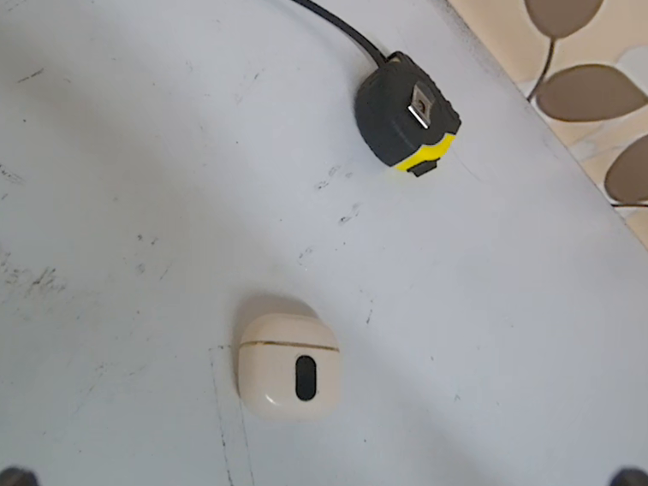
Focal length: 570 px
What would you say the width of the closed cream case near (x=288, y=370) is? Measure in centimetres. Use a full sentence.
The span of the closed cream case near (x=288, y=370) from edge to edge is 5.1 centimetres.

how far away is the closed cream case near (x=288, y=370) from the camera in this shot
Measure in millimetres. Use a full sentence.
The closed cream case near (x=288, y=370) lies at roughly 266 millimetres from the camera.

